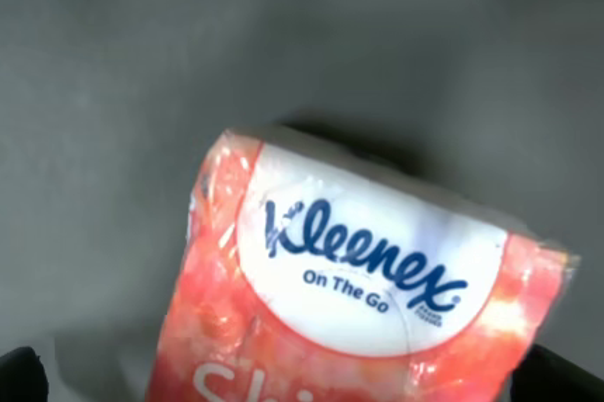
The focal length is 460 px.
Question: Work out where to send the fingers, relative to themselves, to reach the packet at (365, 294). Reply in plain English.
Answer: To bring the fingertips to the packet at (365, 294), the gripper must move 1.4 centimetres right, 2.8 centimetres up and 1.2 centimetres back.

